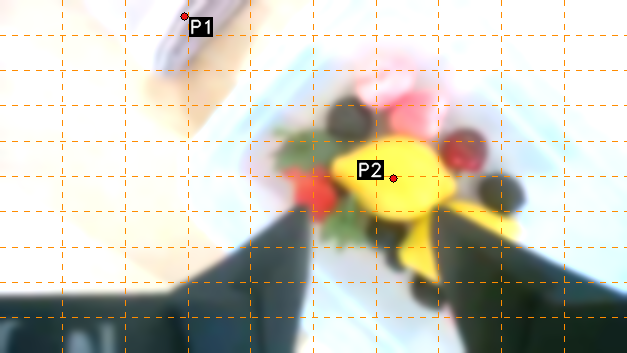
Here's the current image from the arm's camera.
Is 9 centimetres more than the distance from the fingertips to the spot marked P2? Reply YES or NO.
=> YES
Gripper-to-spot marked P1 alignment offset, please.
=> left by 9.7 centimetres / up by 6.6 centimetres
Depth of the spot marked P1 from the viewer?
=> 18.5 centimetres
